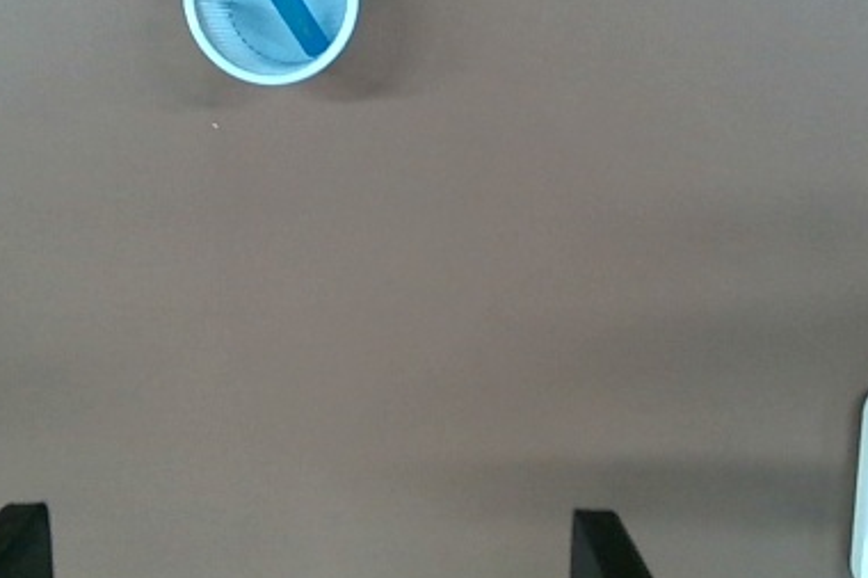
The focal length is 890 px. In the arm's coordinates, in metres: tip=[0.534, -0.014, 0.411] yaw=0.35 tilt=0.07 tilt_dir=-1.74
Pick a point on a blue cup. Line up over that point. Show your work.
Blue cup: pixel (218, 23)
Where the gripper would land: (377, 187)
Error right in the image ≈ -0.089 m
Error up in the image ≈ 0.103 m
Image right, in the arm's axes = (cos(yaw), sin(yaw)) = (cos(0.35), sin(0.35)) = (0.939, 0.343)
Image up, in the arm's axes = (-sin(yaw), cos(yaw)) = (-0.343, 0.939)
Move = error right × image right + error up × image up = -0.089 × (0.939, 0.343) + 0.103 × (-0.343, 0.939) = (-0.119, 0.066) m
Goal = tip + move = (0.534, -0.014) + (-0.119, 0.066) = (0.415, 0.052) m
Length of the move = √((-0.119)² + 0.066²) = 0.136 m
Lined up before moving (within 0.02 m)? 0.136 ≥ 0.02, so no
